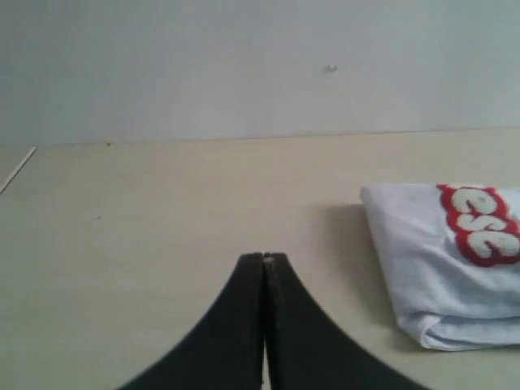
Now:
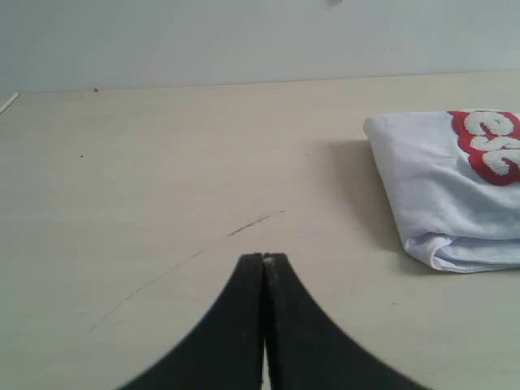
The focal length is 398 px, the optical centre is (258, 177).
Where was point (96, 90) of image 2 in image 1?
[108, 144]
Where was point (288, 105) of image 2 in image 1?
[290, 165]
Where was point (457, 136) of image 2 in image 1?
[444, 214]
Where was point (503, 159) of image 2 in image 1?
[486, 243]
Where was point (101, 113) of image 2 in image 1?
[114, 170]
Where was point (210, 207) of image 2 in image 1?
[218, 276]
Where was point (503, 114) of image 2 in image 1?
[487, 191]
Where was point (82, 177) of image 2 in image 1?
[98, 241]
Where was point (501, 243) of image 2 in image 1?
[485, 321]
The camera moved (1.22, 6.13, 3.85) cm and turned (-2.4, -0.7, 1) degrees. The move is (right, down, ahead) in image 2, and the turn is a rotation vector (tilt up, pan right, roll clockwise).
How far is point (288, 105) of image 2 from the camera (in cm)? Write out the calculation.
Same point in image 1: (290, 165)
Lens distortion: small
Without the rotation = (290, 165) rotated by (2.4, 0.7, -1) degrees = (295, 148)
Disparity in y = 148 - 105 = 43 px
Pixels from centre = 148 - 177 = -29 px
Depth = (focal length * move down - pixels from centre * move ahead) / disparity = (398 * 6.13 - (-29) * 3.85) / 43 = (2439.74 - (-111.65)) / 43 = 2551.39 / 43 = 59.3 cm
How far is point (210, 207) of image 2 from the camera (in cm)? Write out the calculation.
Same point in image 1: (218, 276)
Lens distortion: small
Without the rotation = (218, 276) rotated by (2.4, 0.7, -1) degrees = (225, 259)
Disparity in y = 259 - 207 = 52 px
Pixels from centre = 259 - 177 = 82 px
Depth = (focal length * move down - pixels from centre * move ahead) / disparity = (398 * 6.13 - 82 * 3.85) / 52 = (2439.74 - 315.7) / 52 = 2124.04 / 52 = 40.8 cm
